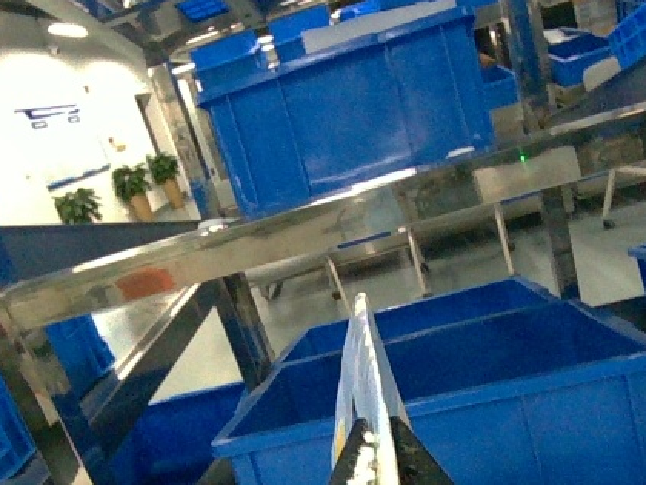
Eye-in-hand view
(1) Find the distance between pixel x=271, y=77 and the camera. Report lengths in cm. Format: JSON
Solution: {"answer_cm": 77.4}
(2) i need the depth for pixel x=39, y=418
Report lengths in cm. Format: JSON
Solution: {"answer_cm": 57.4}
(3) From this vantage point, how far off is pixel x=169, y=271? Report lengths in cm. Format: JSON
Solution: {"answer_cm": 52.9}
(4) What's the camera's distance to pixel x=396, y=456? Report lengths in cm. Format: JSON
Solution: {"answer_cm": 8.4}
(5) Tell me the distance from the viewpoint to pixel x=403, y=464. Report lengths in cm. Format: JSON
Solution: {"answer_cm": 8.2}
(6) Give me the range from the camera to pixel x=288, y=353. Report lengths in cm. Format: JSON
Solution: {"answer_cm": 111.8}
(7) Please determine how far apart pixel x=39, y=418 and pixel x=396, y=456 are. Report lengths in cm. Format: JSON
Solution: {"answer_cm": 58.1}
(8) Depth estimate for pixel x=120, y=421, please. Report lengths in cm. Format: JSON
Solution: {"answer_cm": 79.4}
